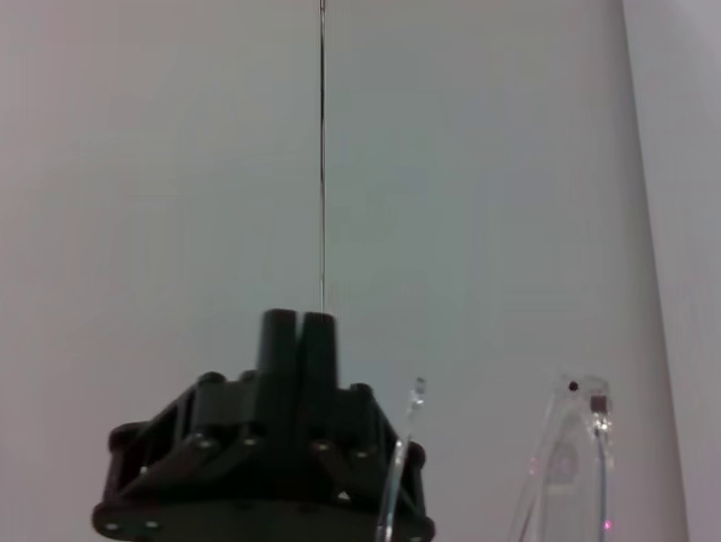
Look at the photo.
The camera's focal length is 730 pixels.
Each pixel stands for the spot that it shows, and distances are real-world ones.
(1) For the log: distance between pixel (x=214, y=194) and pixel (x=187, y=89)?
Solution: 13.2 cm
(2) need distance pixel (x=157, y=141) to pixel (x=43, y=7)
Solution: 21.5 cm
(3) How far does the camera sit from pixel (x=187, y=89)?
Solution: 83.4 cm
(4) Estimate the camera's range to pixel (x=213, y=9).
Solution: 86.2 cm
(5) What's the range from the camera to pixel (x=157, y=141)?
Solution: 81.5 cm
(6) Taking depth into account, what's the distance between pixel (x=213, y=9) and pixel (x=550, y=313)?
Solution: 52.3 cm
